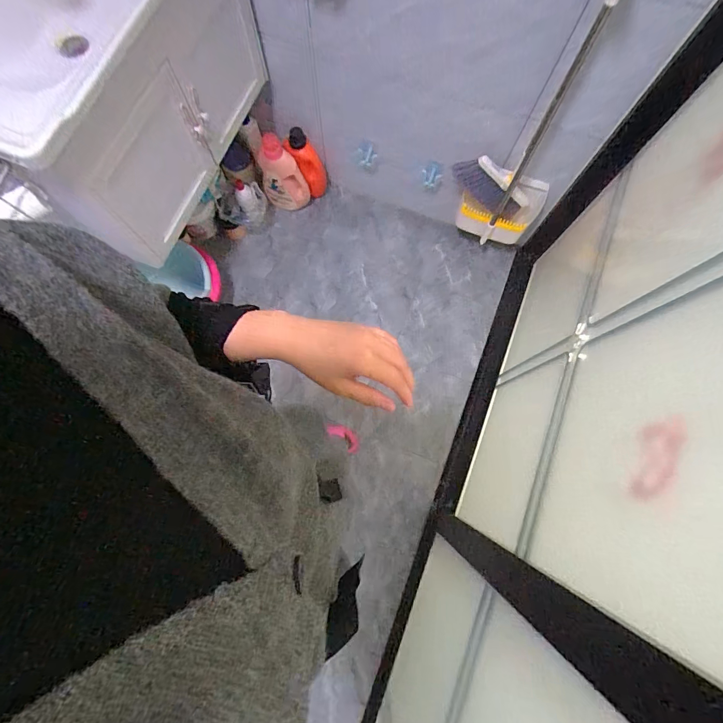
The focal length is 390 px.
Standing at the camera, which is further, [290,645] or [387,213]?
[387,213]

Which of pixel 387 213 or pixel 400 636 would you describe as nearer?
pixel 400 636

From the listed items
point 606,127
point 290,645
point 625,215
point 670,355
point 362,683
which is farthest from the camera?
point 362,683

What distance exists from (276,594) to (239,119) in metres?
1.344

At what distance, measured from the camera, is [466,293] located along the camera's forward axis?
1.429 metres

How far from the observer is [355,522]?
1.304 metres

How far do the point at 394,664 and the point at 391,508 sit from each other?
1.502 feet

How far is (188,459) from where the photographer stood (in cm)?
22.5

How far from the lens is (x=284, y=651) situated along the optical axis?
0.741ft

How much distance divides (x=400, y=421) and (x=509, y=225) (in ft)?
2.386

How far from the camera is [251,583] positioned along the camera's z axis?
0.228 m

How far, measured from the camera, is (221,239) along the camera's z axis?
4.553 feet

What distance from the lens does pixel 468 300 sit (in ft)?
4.671

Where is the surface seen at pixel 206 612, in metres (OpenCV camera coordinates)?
(-0.079, 0.127, 0.197)

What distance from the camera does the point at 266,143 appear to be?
4.027 ft

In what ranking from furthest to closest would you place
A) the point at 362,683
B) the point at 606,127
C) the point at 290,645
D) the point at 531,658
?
the point at 362,683, the point at 606,127, the point at 531,658, the point at 290,645

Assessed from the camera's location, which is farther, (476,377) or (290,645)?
(476,377)

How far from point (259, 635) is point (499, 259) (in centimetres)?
143.1

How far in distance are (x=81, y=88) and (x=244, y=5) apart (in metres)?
0.400

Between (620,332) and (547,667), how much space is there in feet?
1.863

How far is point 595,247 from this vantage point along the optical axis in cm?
112.6

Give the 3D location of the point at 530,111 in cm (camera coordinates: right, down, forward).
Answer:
(41.8, -61.9, 96.2)

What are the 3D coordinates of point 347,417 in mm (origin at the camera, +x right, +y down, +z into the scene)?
(-49, 193, 1337)
